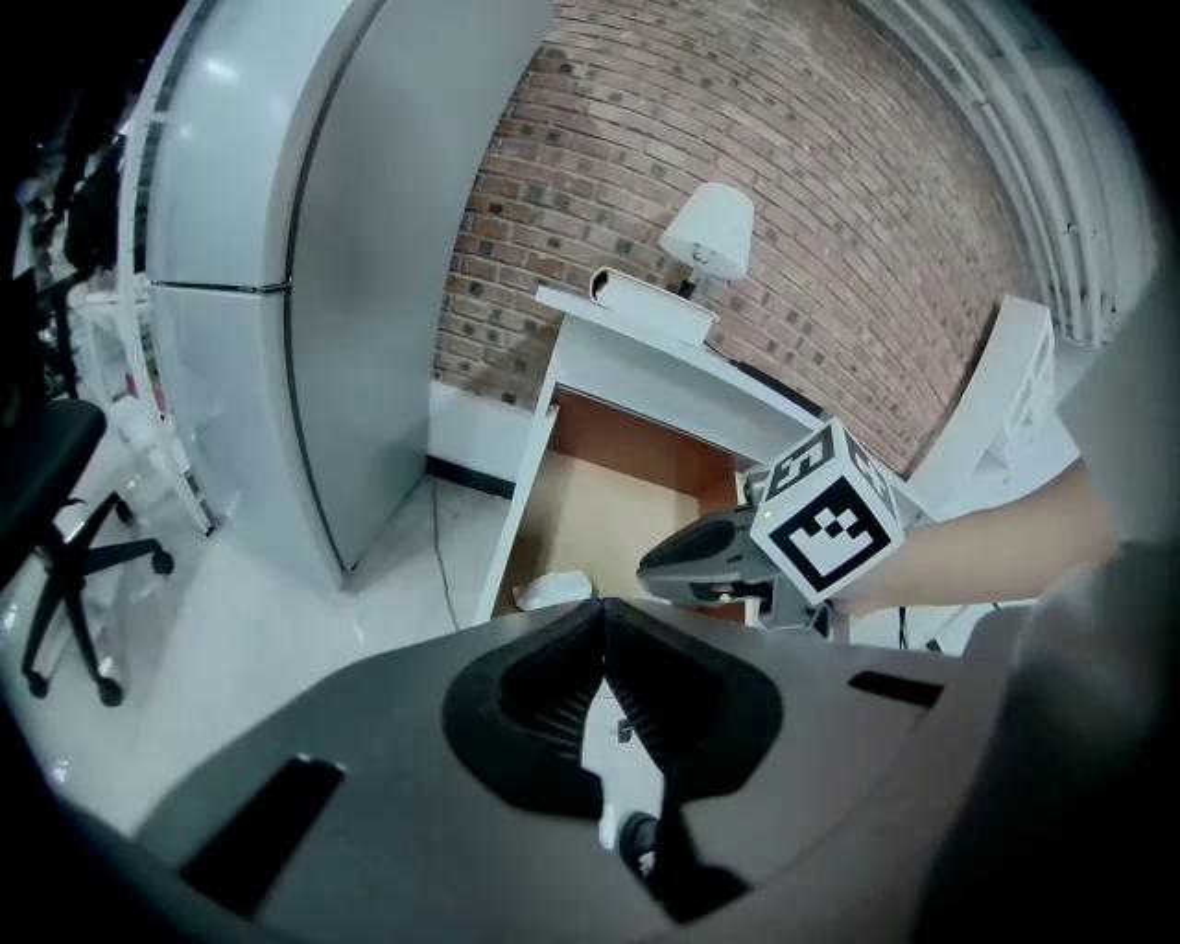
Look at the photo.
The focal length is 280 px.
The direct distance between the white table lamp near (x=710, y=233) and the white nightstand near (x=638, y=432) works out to 19 inches.
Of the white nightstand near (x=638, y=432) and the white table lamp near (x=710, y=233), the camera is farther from the white table lamp.
